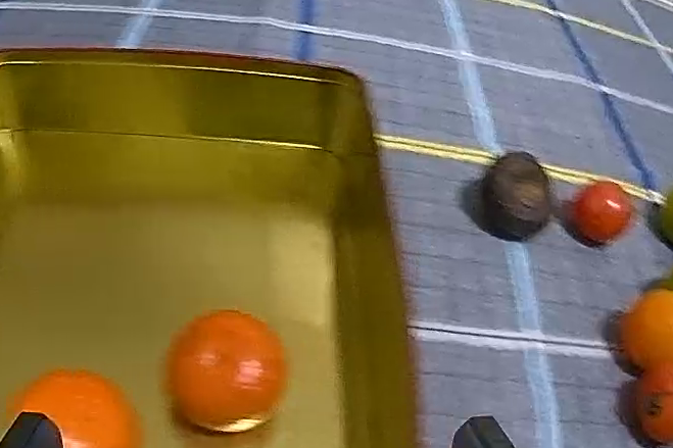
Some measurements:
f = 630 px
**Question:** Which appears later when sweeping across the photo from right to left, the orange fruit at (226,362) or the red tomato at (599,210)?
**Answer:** the orange fruit

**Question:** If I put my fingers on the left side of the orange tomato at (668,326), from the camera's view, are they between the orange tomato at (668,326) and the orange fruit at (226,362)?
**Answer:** yes

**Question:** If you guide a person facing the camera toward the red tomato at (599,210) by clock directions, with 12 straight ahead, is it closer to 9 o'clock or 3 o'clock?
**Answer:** 9 o'clock

